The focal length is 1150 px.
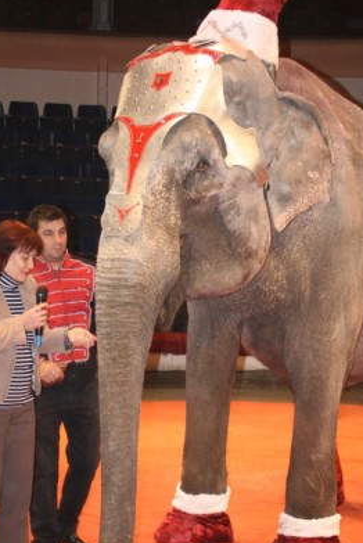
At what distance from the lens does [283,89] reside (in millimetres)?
4544

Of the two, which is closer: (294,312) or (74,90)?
(294,312)

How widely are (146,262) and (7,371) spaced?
773 mm

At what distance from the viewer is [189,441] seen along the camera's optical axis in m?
5.01

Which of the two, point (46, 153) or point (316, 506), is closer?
point (316, 506)

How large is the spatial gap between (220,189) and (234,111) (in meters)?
0.32

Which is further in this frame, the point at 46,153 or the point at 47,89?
the point at 47,89

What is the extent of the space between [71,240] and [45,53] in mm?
10325

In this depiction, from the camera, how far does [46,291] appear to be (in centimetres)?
422

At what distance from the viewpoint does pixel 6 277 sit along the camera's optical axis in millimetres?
4359

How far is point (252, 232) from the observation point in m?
4.06

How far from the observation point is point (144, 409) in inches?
321

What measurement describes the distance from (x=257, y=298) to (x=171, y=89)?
3.33 feet

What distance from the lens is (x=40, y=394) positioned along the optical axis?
14.9ft

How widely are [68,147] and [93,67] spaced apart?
2204 mm

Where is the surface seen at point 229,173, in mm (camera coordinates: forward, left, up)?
(3961, -164, 335)

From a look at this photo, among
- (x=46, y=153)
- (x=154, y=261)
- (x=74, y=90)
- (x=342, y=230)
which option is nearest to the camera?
(x=154, y=261)

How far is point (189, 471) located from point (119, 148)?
1682 millimetres

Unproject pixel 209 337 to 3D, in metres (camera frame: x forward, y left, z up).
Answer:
(4.91, -0.12, -0.28)

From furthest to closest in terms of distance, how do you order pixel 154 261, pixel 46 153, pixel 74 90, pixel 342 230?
pixel 74 90 → pixel 46 153 → pixel 342 230 → pixel 154 261

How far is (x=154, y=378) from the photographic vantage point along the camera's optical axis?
31.6 ft

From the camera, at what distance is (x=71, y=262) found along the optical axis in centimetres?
474

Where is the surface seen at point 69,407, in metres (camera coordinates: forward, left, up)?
(4.60, 0.45, -0.54)
